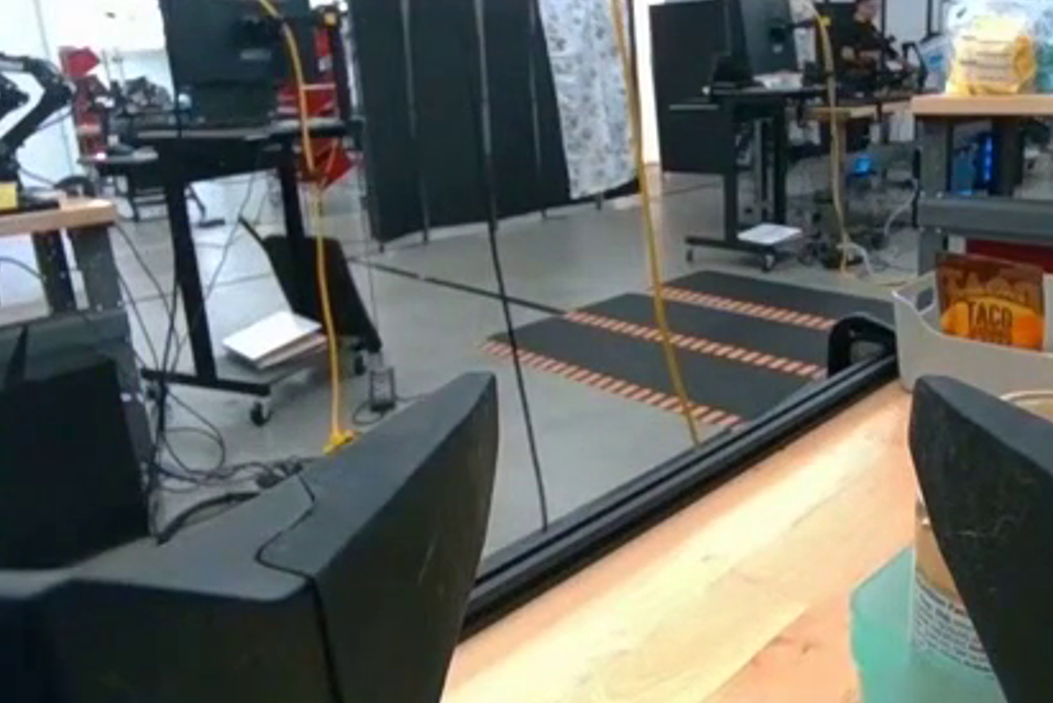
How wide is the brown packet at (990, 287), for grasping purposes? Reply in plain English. The real width of the brown packet at (990, 287) is roughly 0.075 meters.
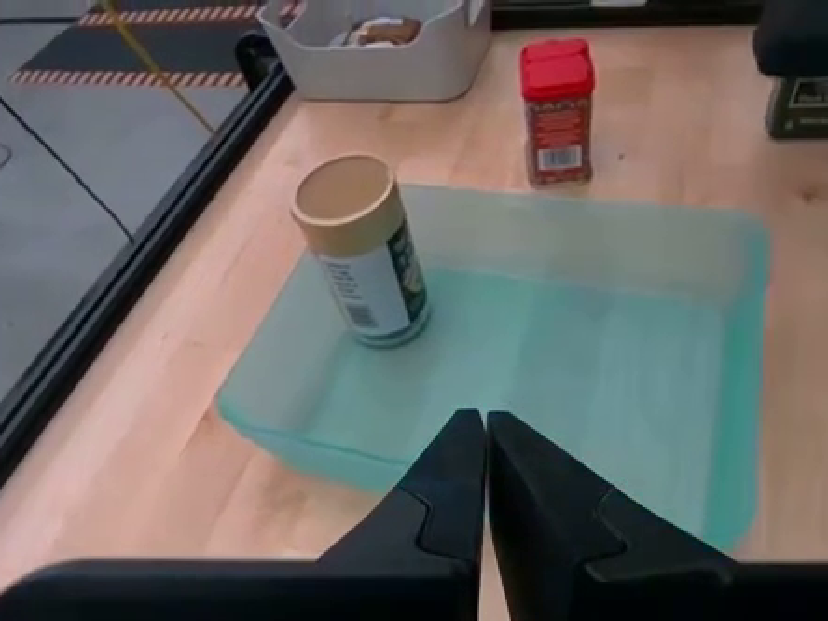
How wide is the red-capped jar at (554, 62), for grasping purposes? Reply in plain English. The real width of the red-capped jar at (554, 62) is roughly 0.043 meters.
